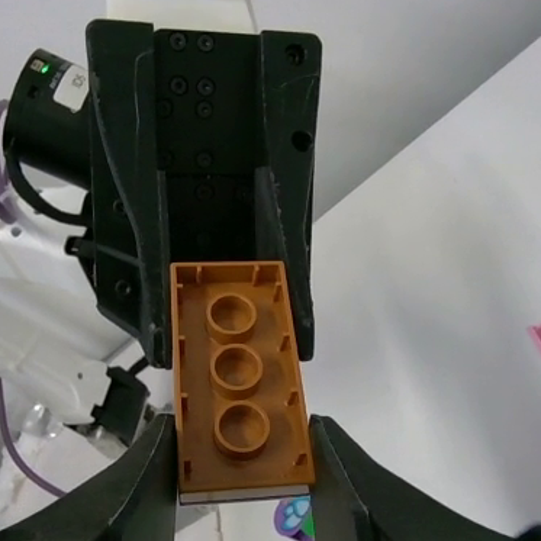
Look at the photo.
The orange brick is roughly 3.1 cm across.
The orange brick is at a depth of 13.9 cm.
